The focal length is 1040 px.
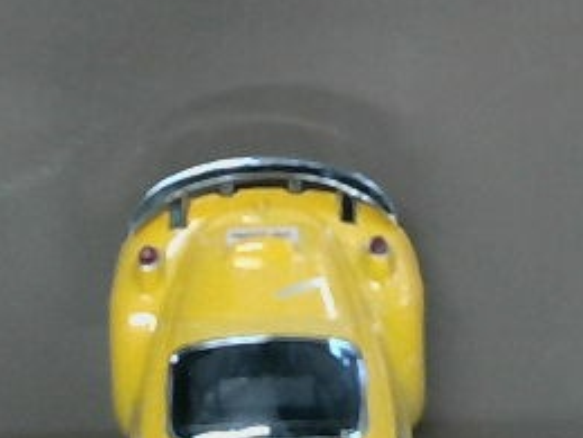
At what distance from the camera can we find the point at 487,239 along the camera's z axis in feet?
0.566

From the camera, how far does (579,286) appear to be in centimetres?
17.5

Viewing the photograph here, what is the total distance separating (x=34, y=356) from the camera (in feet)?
0.579

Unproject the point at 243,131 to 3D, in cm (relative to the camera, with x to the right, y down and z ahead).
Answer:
(-0.8, -1.4, 16.7)

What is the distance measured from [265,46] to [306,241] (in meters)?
0.035

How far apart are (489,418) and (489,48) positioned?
6.3 cm

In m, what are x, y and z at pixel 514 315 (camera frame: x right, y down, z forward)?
(0.037, 0.016, 0.176)

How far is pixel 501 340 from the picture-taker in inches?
6.95

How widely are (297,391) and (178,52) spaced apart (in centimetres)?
5.9

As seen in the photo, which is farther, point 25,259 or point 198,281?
point 25,259

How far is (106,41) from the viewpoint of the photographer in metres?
0.164

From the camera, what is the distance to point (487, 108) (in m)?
0.167

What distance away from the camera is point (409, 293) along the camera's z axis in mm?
156

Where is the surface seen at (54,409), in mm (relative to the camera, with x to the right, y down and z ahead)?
(-41, 33, 179)

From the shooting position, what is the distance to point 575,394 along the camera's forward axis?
17.9cm

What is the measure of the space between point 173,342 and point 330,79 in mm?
51

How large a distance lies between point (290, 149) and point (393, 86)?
1.9 centimetres

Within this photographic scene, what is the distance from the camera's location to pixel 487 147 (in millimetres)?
169

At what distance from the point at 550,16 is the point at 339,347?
64 millimetres
